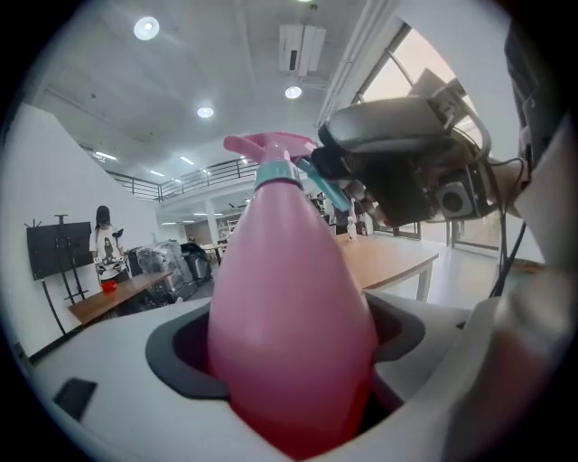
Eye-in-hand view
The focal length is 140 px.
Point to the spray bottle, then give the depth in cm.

(x=290, y=307), 4.3 centimetres

